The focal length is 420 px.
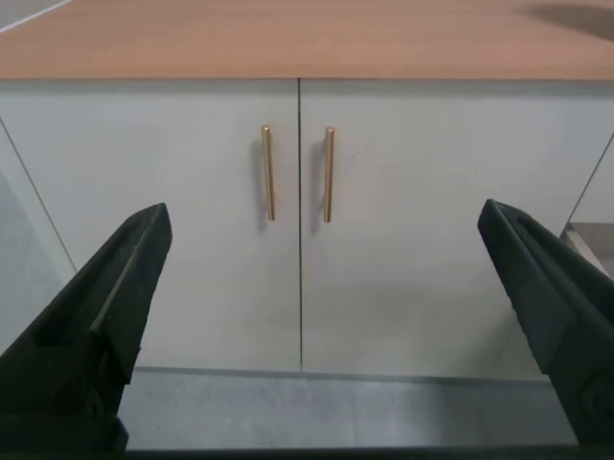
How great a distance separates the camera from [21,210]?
2.080 ft

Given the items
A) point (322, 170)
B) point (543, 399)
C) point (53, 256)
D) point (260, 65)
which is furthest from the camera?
point (543, 399)

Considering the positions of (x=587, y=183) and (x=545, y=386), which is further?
(x=545, y=386)

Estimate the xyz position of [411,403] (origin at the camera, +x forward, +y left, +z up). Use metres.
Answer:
(0.977, -0.245, -0.410)

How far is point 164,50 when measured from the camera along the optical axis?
1.782ft

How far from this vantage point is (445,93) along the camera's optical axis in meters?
0.512

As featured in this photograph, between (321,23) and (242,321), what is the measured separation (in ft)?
1.821

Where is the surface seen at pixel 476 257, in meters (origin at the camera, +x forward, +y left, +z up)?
(0.691, -0.279, -0.046)

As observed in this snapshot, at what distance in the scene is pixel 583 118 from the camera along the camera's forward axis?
53.4 centimetres

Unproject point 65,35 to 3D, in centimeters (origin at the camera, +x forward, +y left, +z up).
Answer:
(59.9, 35.6, 28.8)

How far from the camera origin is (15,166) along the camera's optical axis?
0.587 metres

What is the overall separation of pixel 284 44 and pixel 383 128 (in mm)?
186

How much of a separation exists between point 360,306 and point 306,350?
178mm

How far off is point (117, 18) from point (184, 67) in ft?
1.033

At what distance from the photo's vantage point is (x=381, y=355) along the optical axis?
88.0cm

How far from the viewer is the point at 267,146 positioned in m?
0.536

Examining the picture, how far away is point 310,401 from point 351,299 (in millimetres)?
364

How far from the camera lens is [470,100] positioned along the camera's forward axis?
51.7cm

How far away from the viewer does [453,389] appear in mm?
1001

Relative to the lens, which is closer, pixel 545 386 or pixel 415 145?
pixel 415 145

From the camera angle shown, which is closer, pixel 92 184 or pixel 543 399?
pixel 92 184

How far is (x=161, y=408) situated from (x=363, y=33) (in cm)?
90.3

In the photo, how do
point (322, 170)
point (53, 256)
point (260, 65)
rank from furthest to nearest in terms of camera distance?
1. point (53, 256)
2. point (322, 170)
3. point (260, 65)
